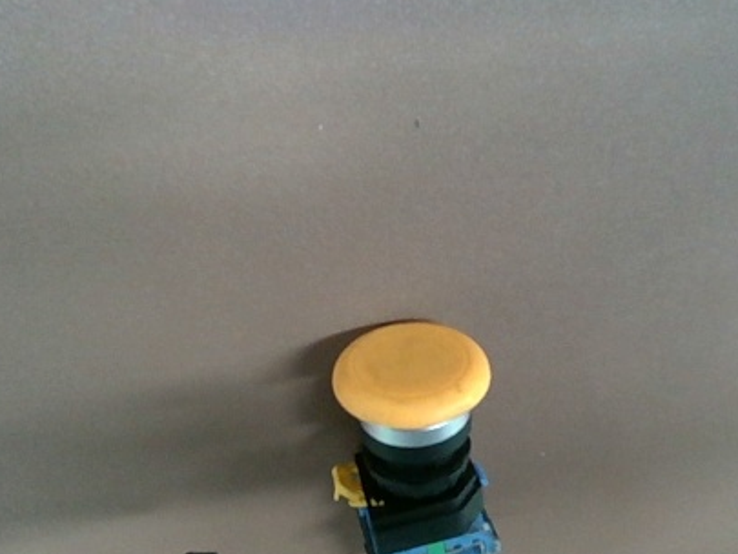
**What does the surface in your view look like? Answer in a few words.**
Plain, smooth, grayish-brown surface

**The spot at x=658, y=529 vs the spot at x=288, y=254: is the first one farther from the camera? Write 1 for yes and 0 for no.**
1

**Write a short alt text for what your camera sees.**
Yellow-orange push button on a plain surface

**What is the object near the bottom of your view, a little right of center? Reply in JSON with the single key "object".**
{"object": "mushroom-head push button"}

